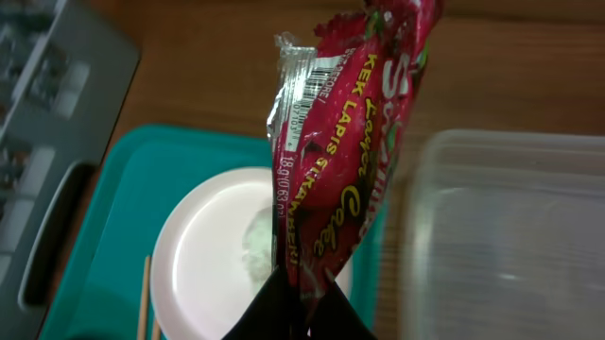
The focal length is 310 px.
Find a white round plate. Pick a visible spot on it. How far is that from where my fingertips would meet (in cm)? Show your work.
Where the fingertips would meet: pixel (299, 281), depth ~ 9.5 cm
White round plate: pixel (202, 296), depth ~ 28.8 cm
Forward = object depth - fingertip depth = 28.8 - 9.5 = 19.3 cm
Right of the fingertips ~ -9.1 cm
Down from the fingertips ~ 8.5 cm
Total distance = sqrt(forward**2 + right**2 + down**2) = sqrt(19.3**2 + (-9.1)**2 + 8.5**2) = 23.0 cm
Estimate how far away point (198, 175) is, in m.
0.33
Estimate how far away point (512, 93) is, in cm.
31.1
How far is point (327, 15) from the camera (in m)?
0.37
